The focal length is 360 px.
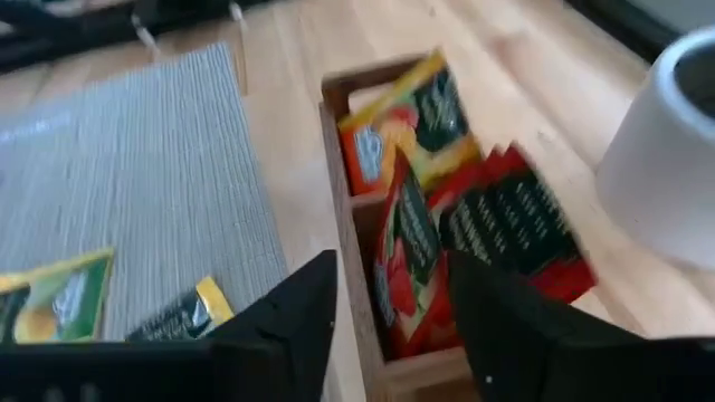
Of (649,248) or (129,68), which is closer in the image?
(649,248)

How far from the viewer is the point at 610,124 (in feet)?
0.794

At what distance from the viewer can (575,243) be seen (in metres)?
0.125

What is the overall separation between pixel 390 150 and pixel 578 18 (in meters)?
0.257

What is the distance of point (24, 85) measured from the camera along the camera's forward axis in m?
0.397

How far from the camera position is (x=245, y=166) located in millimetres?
269

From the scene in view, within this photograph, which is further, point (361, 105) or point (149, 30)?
point (149, 30)

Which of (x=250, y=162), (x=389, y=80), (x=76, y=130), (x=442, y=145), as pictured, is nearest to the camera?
(x=442, y=145)

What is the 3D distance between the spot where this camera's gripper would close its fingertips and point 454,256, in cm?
1.8

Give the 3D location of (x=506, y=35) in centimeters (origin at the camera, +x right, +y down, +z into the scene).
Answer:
(13.1, -15.1, 32.3)

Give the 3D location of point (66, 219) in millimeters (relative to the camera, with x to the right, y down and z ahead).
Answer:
(-216, 13, 261)

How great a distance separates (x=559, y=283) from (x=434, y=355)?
50mm

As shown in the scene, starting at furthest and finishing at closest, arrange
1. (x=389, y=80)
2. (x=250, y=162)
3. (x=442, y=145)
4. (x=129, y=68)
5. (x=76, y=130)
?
(x=129, y=68)
(x=76, y=130)
(x=250, y=162)
(x=389, y=80)
(x=442, y=145)

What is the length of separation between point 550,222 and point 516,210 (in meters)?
0.012

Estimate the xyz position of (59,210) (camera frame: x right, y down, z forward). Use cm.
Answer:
(-22.6, 0.6, 26.8)

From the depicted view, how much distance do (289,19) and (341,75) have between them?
238 millimetres

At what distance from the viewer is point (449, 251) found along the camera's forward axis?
0.346ft

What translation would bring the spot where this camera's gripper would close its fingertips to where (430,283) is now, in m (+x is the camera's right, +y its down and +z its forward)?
(0.014, 0.010, 0.020)

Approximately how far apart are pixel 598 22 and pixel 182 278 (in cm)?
37.8

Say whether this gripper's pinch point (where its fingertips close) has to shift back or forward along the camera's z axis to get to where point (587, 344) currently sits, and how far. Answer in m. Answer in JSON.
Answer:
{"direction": "back", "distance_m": 0.055}

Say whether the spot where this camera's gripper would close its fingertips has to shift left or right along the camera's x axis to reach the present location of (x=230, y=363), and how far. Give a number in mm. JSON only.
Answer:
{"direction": "left", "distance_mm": 24}

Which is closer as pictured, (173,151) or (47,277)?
(47,277)

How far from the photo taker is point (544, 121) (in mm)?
253

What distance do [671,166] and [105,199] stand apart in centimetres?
34.6

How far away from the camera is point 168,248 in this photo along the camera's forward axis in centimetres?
23.2

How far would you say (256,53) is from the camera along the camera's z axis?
36.7 centimetres

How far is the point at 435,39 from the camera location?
33.6 centimetres
